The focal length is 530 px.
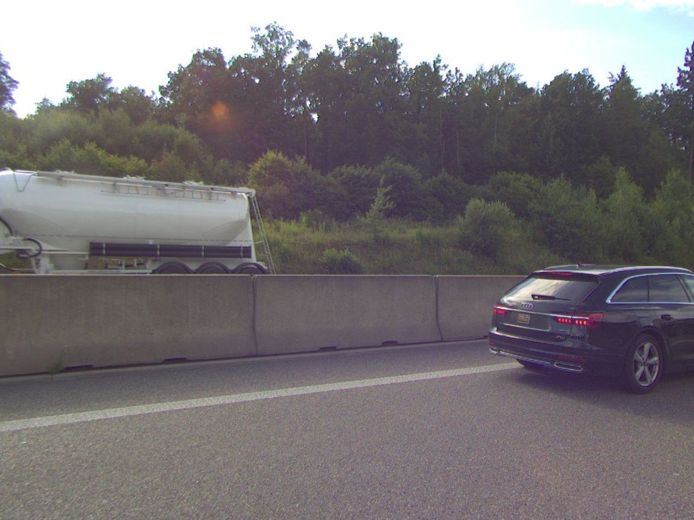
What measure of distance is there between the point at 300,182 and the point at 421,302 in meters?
34.1

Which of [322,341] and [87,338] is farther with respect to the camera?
[322,341]

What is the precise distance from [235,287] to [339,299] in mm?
1780

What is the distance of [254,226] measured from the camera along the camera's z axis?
62.3 feet

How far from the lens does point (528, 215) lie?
175 ft

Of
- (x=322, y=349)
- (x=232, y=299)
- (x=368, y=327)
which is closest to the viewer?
(x=232, y=299)

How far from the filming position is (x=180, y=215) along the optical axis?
1768cm

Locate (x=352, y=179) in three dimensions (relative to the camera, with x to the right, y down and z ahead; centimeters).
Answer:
(53, -707, 4829)

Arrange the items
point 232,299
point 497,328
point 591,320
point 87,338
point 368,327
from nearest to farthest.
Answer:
point 591,320
point 497,328
point 87,338
point 232,299
point 368,327

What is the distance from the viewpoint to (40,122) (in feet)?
164

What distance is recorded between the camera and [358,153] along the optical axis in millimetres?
73041

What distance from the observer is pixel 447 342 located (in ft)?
30.2

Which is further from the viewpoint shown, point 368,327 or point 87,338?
point 368,327

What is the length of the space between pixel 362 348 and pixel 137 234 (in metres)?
11.3

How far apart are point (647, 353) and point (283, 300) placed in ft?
16.6

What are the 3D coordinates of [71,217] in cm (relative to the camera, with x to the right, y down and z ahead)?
(-838, -123, 1652)

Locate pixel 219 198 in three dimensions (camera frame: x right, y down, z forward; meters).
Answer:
(-4.37, -2.05, 18.49)

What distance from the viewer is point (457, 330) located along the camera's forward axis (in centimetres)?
981

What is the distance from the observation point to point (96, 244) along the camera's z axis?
1689 cm

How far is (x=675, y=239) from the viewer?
173 feet

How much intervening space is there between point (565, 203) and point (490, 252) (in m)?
9.68

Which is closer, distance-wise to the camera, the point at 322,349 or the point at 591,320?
the point at 591,320

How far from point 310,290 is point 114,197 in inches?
426
